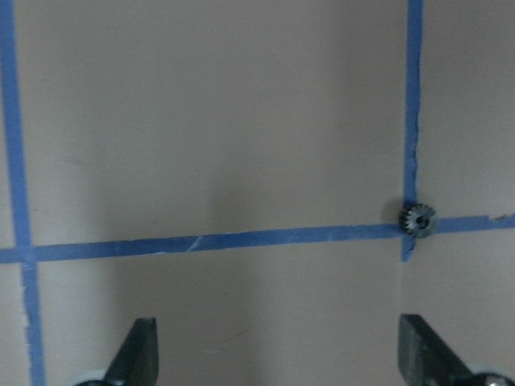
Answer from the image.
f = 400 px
lateral/vertical alignment correction for the small black bearing gear
Right: 99 millimeters, up: 24 millimeters.
Estimate how much forward motion is left before the fingertips come level with the small black bearing gear.
~101 millimeters.
